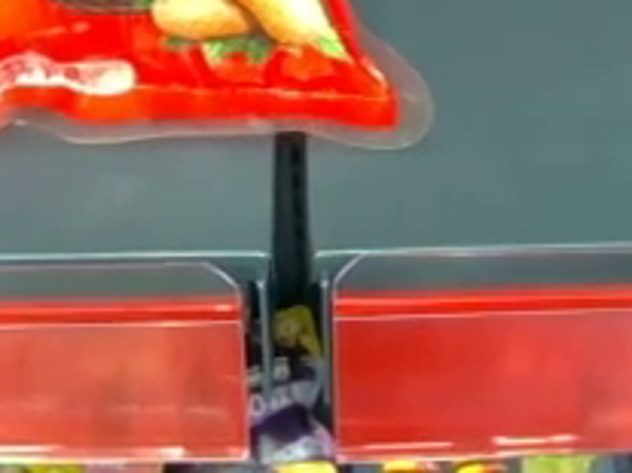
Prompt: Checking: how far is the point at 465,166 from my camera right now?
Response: Approximately 30.1 centimetres

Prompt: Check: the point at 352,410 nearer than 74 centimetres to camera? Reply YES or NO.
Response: YES

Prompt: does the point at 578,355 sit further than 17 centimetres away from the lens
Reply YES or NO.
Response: YES

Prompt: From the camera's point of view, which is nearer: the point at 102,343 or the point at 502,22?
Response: The point at 102,343

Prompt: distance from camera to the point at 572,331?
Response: Approximately 28.3 centimetres

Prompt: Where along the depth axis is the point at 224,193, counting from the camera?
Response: Approximately 30.4 centimetres

